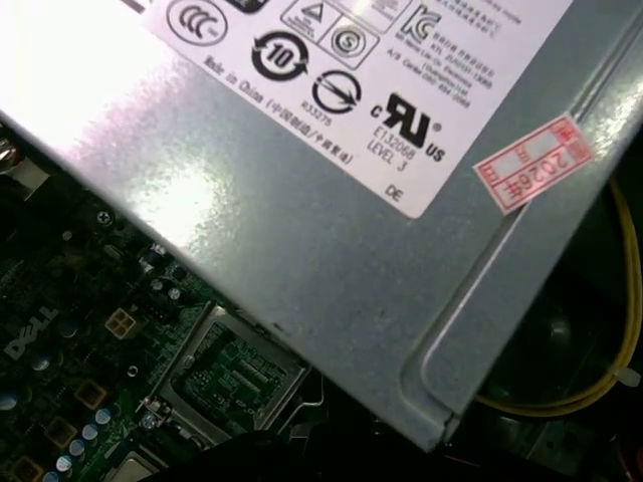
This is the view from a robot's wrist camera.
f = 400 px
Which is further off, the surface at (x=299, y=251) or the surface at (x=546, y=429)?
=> the surface at (x=546, y=429)
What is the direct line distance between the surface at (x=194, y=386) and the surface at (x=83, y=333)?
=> 5.4 cm
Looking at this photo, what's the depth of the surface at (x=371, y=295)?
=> 4.4 cm
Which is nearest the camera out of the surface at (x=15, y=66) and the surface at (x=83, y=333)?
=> the surface at (x=15, y=66)
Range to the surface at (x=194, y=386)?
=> 17.3 cm
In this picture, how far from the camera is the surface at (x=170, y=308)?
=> 17.8 cm
